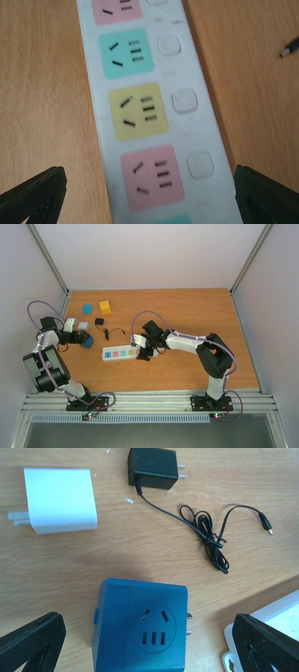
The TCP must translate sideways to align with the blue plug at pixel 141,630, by 0.2 inches left.
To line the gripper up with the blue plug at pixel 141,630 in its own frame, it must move 0.8 inches down.
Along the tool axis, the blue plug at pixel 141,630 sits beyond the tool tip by 0.5 inches.
